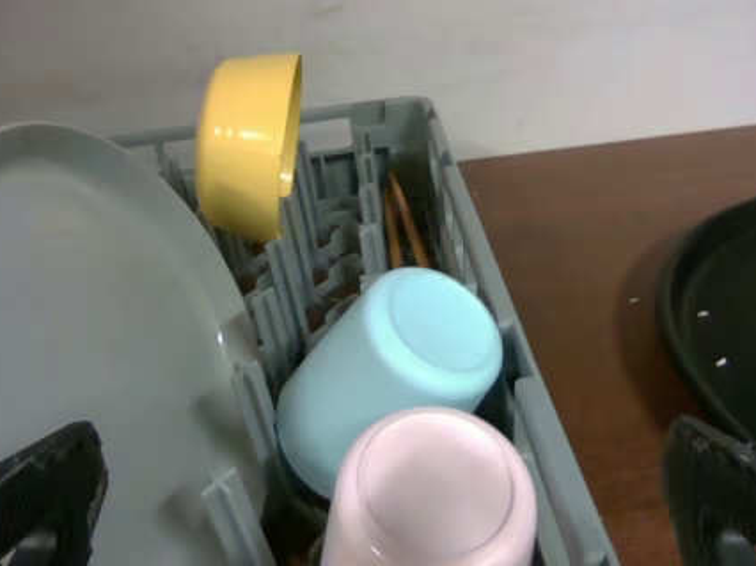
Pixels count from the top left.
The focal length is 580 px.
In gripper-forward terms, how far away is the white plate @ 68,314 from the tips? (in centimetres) 11.5 cm more.
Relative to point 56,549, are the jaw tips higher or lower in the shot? In the shot, the jaw tips appear higher than point 56,549.
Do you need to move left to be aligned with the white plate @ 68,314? Yes
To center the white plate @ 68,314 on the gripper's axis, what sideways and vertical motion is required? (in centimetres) Shift 12.1 cm left and 4.8 cm down.
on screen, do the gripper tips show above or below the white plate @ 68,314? In the photo, the gripper tips are below the white plate @ 68,314.
